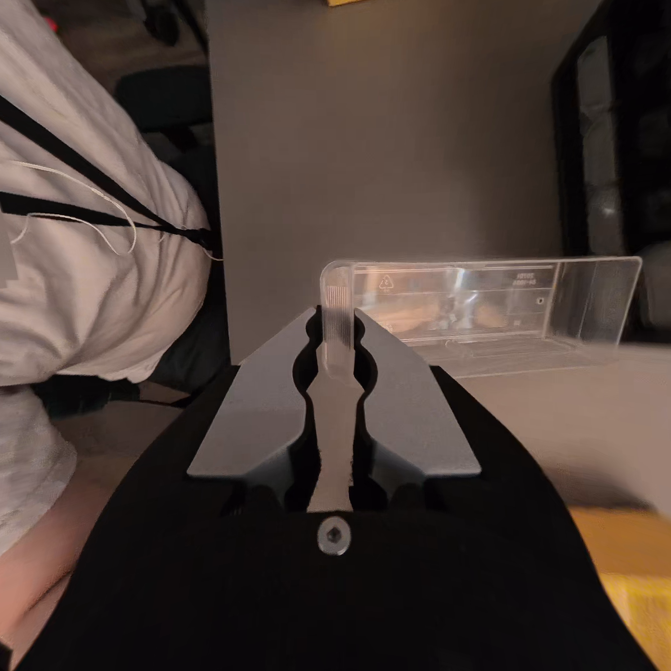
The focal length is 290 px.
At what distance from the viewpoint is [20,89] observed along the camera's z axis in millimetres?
229

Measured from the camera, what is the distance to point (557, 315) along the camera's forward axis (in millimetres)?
172

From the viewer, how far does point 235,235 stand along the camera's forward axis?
1.128 feet

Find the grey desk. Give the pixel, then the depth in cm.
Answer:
(385, 156), 31.4 cm

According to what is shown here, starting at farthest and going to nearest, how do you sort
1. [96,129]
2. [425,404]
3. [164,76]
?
[164,76], [96,129], [425,404]

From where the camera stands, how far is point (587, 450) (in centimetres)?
29.1

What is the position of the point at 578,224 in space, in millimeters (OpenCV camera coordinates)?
(227, -104, 267)

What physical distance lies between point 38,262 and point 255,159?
0.232 metres

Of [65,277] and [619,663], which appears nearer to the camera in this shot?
[619,663]

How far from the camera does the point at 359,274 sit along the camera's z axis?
0.161 meters

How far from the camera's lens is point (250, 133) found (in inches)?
13.29

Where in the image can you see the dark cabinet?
[629, 156]

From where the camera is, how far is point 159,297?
391 millimetres

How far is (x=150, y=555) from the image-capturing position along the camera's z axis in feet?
0.169

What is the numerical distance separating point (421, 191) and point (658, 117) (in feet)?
0.564

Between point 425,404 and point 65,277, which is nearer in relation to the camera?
point 425,404

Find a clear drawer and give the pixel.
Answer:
[479, 306]

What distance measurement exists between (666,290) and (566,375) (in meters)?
0.126

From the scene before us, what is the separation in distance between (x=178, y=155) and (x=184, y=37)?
1.063 meters

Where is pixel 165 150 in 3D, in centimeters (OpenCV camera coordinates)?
(-31.9, -34.9, 54.8)
